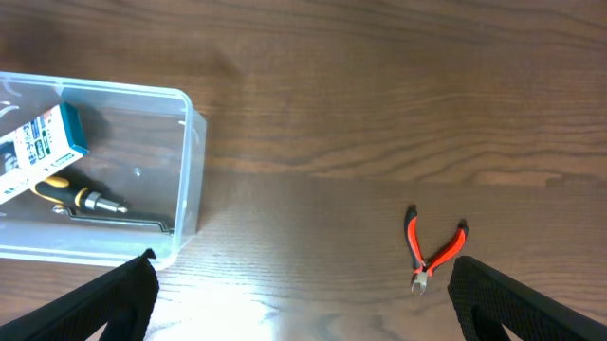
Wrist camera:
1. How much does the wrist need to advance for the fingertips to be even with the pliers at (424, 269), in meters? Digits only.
0.243
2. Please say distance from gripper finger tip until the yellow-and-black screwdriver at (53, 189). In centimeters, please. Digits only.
41.7
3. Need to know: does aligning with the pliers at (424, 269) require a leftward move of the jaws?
no
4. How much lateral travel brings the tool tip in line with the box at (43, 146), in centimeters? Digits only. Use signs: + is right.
-31.1
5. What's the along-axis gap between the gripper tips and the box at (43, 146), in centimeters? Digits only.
27.0
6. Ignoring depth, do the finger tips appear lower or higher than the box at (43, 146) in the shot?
lower
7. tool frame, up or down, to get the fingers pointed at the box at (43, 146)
down
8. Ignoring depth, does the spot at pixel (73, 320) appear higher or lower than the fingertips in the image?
lower
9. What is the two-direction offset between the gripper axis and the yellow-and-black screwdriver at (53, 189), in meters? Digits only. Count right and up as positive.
[-0.308, -0.109]
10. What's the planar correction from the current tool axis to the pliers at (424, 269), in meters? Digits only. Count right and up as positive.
[0.162, -0.218]
